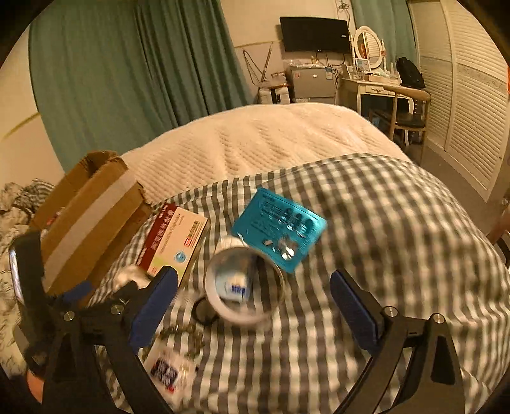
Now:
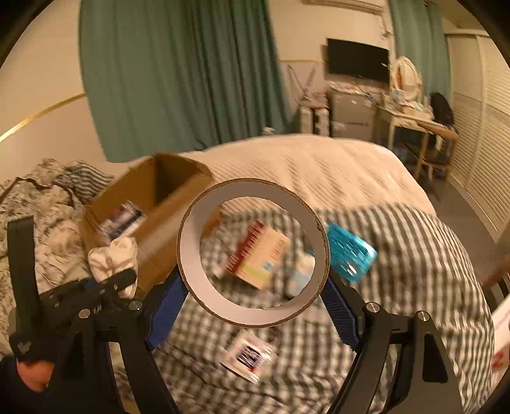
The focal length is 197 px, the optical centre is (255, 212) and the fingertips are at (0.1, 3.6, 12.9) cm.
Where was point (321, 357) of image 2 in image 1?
[255, 380]
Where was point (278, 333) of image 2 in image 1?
[203, 344]
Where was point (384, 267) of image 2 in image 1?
[342, 241]
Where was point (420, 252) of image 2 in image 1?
[398, 209]
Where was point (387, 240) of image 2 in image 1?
[343, 199]
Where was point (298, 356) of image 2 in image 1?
[225, 376]
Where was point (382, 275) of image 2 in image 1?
[340, 254]
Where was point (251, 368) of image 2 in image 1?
[169, 389]
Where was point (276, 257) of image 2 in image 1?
[190, 244]
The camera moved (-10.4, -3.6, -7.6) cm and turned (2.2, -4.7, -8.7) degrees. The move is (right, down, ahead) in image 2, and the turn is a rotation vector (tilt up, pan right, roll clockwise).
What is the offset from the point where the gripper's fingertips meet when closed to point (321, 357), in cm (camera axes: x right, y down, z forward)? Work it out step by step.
Match in image 1: (255, 380)
Lens distortion: too large to triangulate
Depth by eye ~ 20.5 cm
Right of the camera ~ 9.1 cm
Down from the camera ~ 19.9 cm
Offset = (right, down, depth) - fingertips = (9.1, 19.9, 20.5) - (0.1, 3.6, 12.9) = (9.0, 16.3, 7.6) cm
If I closed now, would that point be between the fingertips? no
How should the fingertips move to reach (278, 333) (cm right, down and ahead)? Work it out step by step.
Match in image 1: (203, 344)
Lens distortion: too large to triangulate
Depth by eye ~ 25.3 cm
Right of the camera ~ 3.5 cm
Down from the camera ~ 18.1 cm
Offset = (right, down, depth) - fingertips = (3.5, 18.1, 25.3) - (0.1, 3.6, 12.9) = (3.4, 14.5, 12.4) cm
If I closed now, would that point be between the fingertips? no
